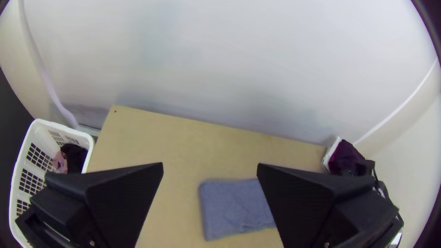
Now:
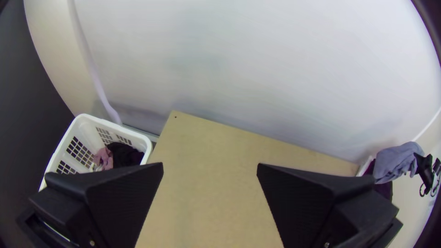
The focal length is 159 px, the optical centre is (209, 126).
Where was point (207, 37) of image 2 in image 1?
[135, 24]
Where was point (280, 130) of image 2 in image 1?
[230, 116]
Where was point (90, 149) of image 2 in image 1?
[48, 154]
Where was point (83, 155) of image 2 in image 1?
[43, 161]
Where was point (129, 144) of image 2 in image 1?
[77, 144]
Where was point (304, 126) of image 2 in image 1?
[256, 110]
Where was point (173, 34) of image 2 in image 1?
[103, 26]
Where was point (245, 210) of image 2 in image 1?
[190, 205]
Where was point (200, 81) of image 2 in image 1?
[136, 71]
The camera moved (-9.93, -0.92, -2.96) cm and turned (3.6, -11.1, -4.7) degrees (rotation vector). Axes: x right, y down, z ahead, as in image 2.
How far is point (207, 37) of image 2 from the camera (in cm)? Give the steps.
In image 1: (135, 24)
Lens distortion: too large to triangulate
Depth by eye ≈ 38.6 cm
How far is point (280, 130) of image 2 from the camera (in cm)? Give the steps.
In image 1: (230, 116)
Lens distortion: too large to triangulate
Depth by eye ≈ 63.3 cm
